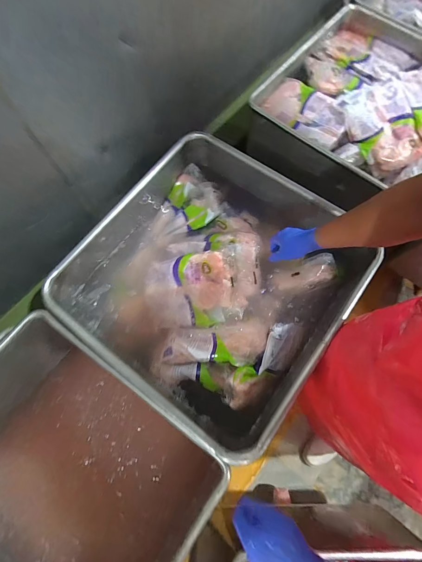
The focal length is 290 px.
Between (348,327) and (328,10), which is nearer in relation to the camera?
(348,327)

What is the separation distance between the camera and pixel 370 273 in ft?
2.369

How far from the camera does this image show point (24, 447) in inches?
36.61

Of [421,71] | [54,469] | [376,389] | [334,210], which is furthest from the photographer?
[421,71]

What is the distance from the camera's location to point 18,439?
3.080ft

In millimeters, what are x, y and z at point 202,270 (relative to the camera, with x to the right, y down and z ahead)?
(-25, -33, 879)

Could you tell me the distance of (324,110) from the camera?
0.960 meters

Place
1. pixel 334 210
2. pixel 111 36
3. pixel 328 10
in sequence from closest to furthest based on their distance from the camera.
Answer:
pixel 111 36 < pixel 334 210 < pixel 328 10

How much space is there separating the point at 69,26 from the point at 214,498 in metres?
0.991

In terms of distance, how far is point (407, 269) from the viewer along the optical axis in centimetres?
122.8

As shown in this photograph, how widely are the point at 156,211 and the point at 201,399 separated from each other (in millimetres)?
587

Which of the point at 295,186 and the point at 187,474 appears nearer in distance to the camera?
the point at 295,186

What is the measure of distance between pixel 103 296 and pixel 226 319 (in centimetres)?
37.1

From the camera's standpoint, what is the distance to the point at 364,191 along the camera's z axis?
0.967 m

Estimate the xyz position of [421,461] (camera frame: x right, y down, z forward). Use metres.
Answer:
(0.189, 0.162, 0.257)

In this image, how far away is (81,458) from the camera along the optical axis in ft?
3.042

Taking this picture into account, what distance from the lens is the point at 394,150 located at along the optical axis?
93.3 cm

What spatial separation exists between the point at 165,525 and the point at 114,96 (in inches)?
47.54

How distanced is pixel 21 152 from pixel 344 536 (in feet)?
4.352

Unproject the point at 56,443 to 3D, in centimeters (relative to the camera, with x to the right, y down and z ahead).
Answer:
(-50.7, 53.4, 93.9)

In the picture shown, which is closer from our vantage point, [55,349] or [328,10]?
[55,349]

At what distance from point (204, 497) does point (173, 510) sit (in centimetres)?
10.0

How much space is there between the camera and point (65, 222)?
2.734 feet
